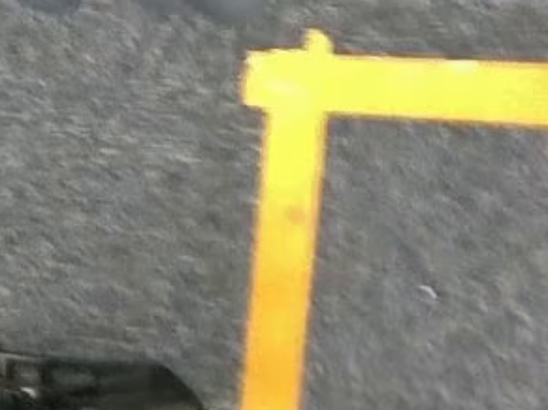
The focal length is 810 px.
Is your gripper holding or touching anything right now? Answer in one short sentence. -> I can't see my gripper holding anything in this view.
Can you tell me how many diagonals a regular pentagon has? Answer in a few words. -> Five diagonals.
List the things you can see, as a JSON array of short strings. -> ["grey textured surface", "yellow corner marking", "dark object at the bottom left edge", "small pale speck"]
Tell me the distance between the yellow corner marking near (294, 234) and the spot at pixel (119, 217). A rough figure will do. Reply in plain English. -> I'd say 8 cm.
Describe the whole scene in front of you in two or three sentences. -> I'm looking at a grey, textured surface with two bright yellow strips that meet to form a corner. One strip runs toward the right edge of the view and the other runs down to the bottom edge. Part of a dark object shows in the lower left, and there is a small pale speck on the surface inside the corner.
